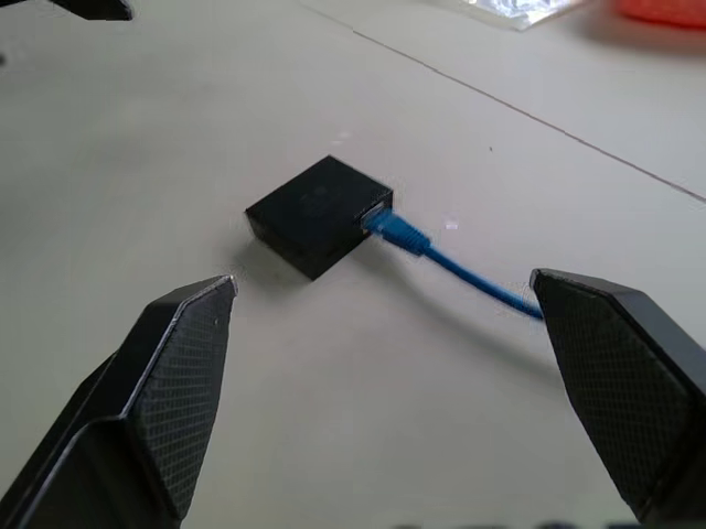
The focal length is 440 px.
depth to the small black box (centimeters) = 20.2
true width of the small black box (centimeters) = 5.7
